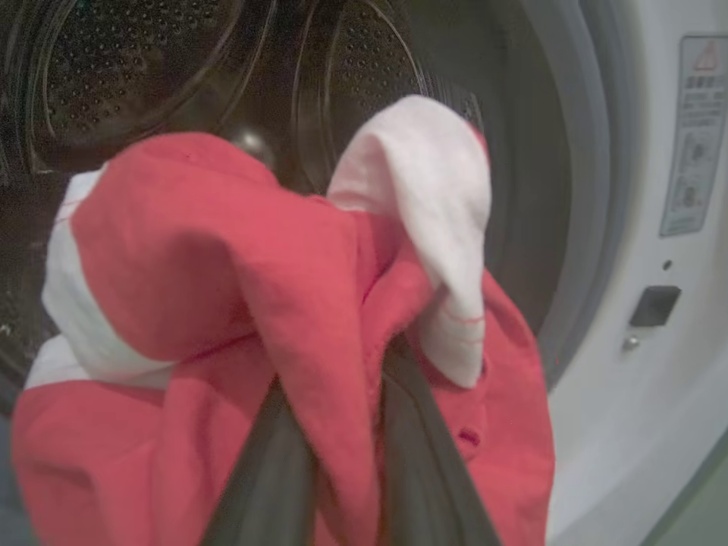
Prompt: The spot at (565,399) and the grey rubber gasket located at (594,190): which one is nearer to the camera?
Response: The grey rubber gasket located at (594,190)

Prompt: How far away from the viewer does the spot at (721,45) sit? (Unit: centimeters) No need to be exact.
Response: Roughly 12 cm

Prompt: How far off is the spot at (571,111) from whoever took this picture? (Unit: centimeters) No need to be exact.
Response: Roughly 12 cm

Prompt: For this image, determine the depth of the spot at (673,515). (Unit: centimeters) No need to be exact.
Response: Roughly 28 cm

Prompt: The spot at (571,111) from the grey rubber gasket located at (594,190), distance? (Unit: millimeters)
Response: Roughly 32 mm

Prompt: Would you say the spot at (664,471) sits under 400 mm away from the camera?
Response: Yes

